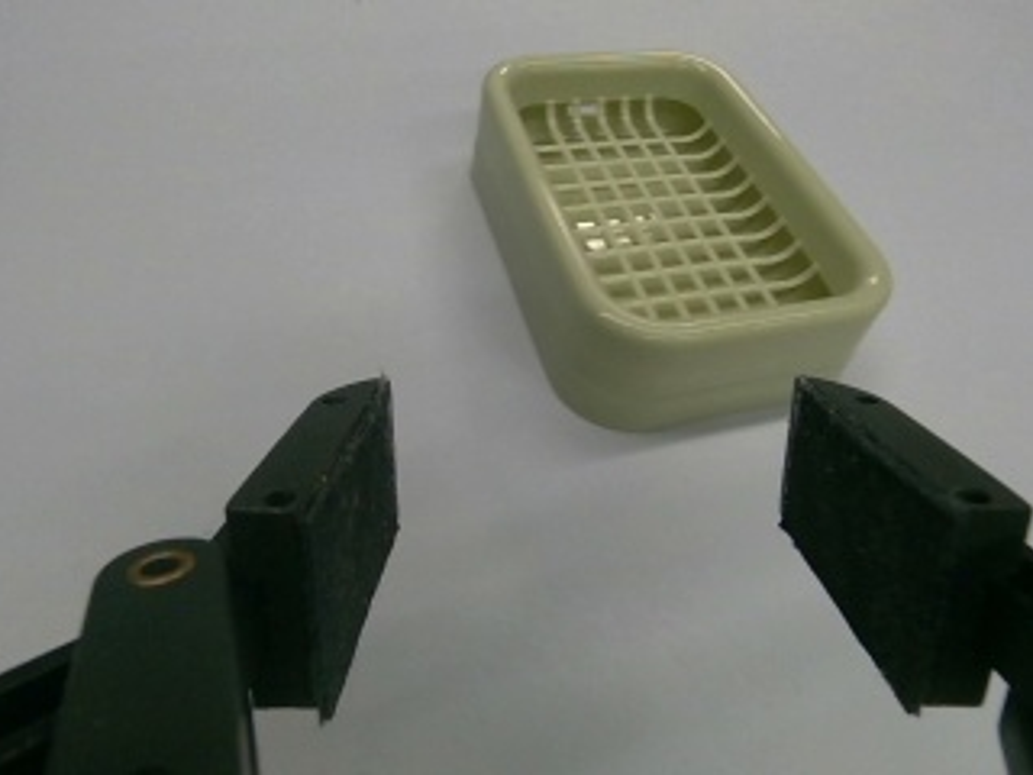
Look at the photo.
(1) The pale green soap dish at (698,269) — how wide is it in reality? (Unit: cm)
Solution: roughly 9.0 cm
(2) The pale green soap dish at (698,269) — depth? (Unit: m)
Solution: roughly 0.189 m
